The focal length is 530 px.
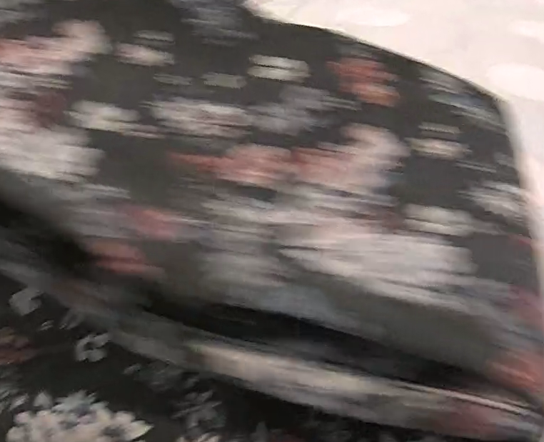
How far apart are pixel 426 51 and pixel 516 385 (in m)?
0.343

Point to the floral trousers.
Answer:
(197, 173)

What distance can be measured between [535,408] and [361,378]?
5.8 cm

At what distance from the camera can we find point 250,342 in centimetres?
15.4

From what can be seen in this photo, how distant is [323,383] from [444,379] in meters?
0.038

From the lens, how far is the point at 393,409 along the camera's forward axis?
15.0cm

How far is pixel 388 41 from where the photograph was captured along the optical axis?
1.441ft

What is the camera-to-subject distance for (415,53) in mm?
420

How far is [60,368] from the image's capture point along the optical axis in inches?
7.80

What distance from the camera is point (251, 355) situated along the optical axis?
0.499ft

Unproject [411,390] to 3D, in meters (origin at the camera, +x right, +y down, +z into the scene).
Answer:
(0.042, 0.050, 0.150)

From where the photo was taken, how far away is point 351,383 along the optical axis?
0.494 ft

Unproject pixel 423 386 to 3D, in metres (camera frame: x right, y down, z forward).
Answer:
(0.046, 0.049, 0.150)

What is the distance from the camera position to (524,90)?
1.224 ft
